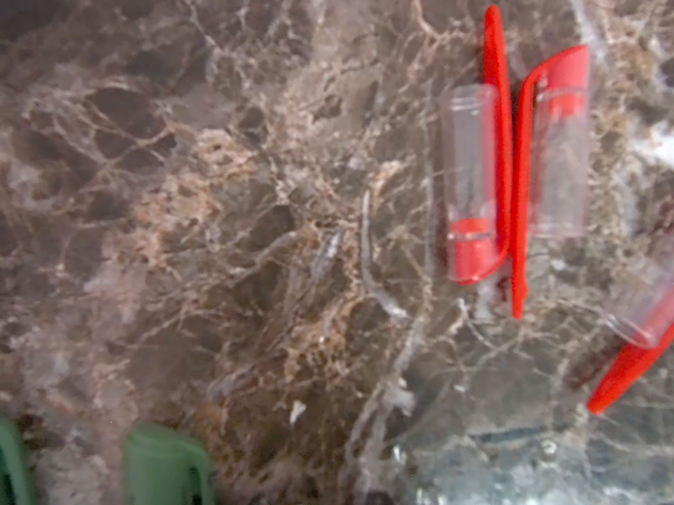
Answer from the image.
Operator: Say whether point column 104, row 114 is located less than 0.05 metres from the camera that shot this.
Robot: no
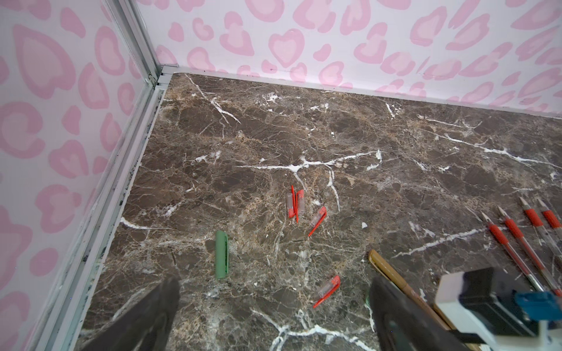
Operator: Say whether point column 258, row 200 is located less than 0.4 metres from the camera that shot this.
Robot: yes
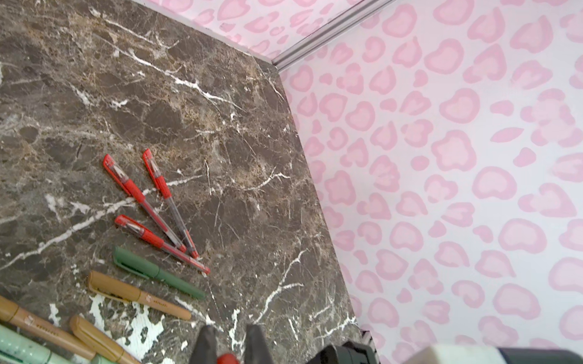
Operator: Say whether point column 57, row 226 is located less than 0.13 metres from the camera that shot this.
Robot: no
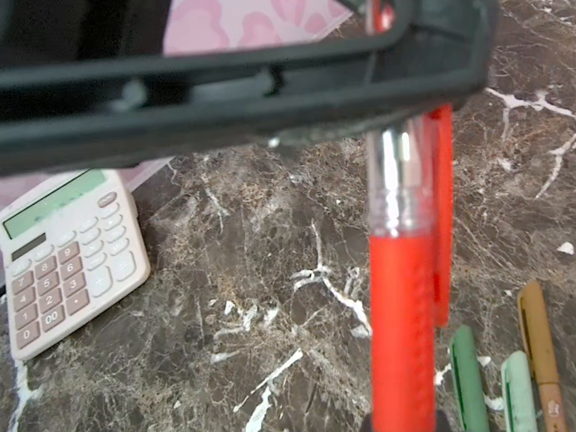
Operator: Say whether point column 472, row 45 is located less than 0.068 metres from the camera that shot this.
Robot: yes
